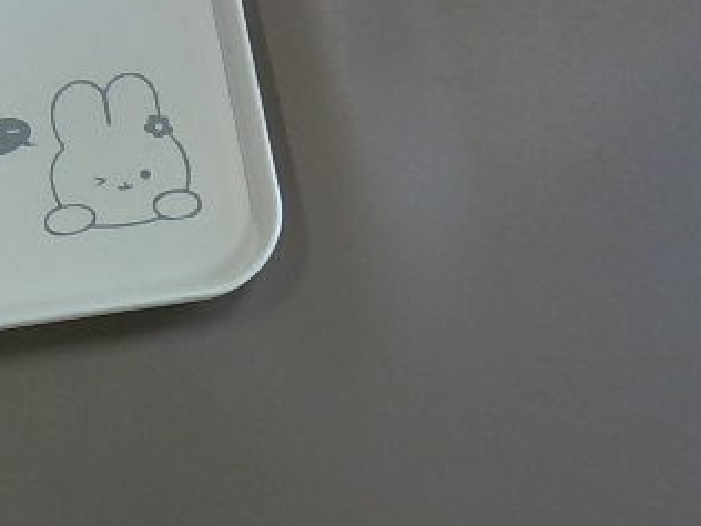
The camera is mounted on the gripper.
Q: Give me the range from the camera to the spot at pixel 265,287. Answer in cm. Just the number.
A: 39.7
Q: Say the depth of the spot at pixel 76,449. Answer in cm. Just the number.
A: 36.5
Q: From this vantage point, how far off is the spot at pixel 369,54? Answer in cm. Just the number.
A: 43.6
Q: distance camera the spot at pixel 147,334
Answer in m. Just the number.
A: 0.383
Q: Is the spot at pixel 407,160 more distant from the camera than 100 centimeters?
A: no
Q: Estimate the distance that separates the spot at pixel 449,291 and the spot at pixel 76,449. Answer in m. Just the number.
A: 0.155
